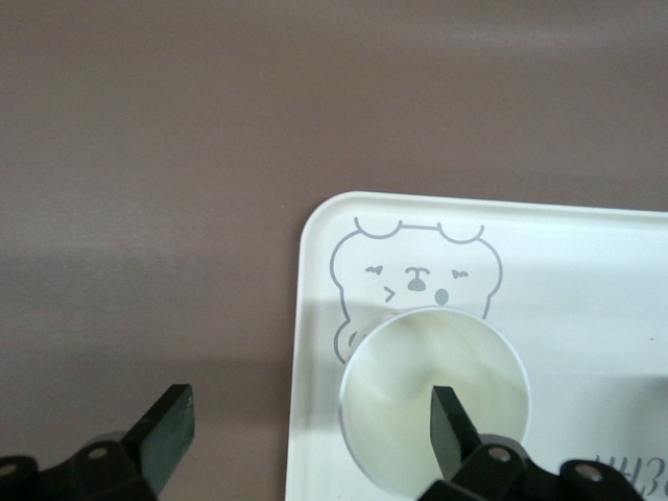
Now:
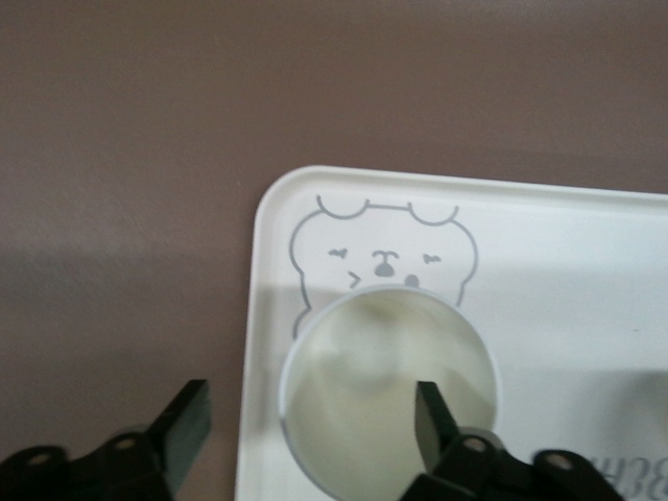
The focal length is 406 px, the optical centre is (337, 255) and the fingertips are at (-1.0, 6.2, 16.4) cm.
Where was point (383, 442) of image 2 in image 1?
[421, 442]
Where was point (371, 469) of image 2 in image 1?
[409, 466]
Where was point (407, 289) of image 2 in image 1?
[438, 303]
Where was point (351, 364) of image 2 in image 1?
[388, 372]
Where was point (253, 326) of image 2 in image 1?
[299, 337]
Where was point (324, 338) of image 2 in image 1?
[363, 349]
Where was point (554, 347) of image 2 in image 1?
[575, 355]
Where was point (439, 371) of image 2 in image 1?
[471, 379]
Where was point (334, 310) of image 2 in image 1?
[372, 323]
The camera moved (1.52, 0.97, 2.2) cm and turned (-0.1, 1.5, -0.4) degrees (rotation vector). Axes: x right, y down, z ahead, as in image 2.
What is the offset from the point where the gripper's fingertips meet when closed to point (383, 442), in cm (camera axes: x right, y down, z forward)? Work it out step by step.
In image 1: (421, 442)
Lens distortion: small
With the camera's turn undone = (421, 442) rotated by (0.1, -1.5, 0.4) degrees = (409, 441)
Parallax in x = 409 - 383 = 26 px
Pixels from centre = 409 - 337 = 72 px
Depth = (focal length * move right - pixels from centre * move ahead) / parallax = (406 * 1.52 - 72 * 2.2) / 26 = (617.12 - 158.4) / 26 = 458.72 / 26 = 17.6 cm
Right of the camera = (x - centre x) * depth / focal length = (383 - 337) * 17.6 / 406 = 2.0 cm
Down from the camera = (y - centre y) * depth / focal length = (442 - 255) * 17.6 / 406 = 8.1 cm
From the fingertips = (right, down, depth) - fingertips = (2.0, 8.1, 17.6) - (-1.0, 6.2, 16.4) = (3.0, 1.9, 1.2) cm
Between the fingers? no
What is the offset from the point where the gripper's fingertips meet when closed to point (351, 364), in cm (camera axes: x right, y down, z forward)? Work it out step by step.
In image 1: (388, 372)
Lens distortion: small
With the camera's turn undone = (388, 372) rotated by (0.1, -1.5, 0.4) degrees = (376, 371)
Parallax in x = 376 - 351 = 25 px
Pixels from centre = 376 - 337 = 39 px
Depth = (focal length * move right - pixels from centre * move ahead) / parallax = (406 * 1.52 - 39 * 2.2) / 25 = (617.12 - 85.8) / 25 = 531.32 / 25 = 21.3 cm
Right of the camera = (x - centre x) * depth / focal length = (351 - 337) * 21.3 / 406 = 0.7 cm
Down from the camera = (y - centre y) * depth / focal length = (364 - 255) * 21.3 / 406 = 5.7 cm
From the fingertips = (right, down, depth) - fingertips = (0.7, 5.7, 21.3) - (-1.0, 6.2, 16.4) = (1.7, -0.5, 4.9) cm
Between the fingers? no
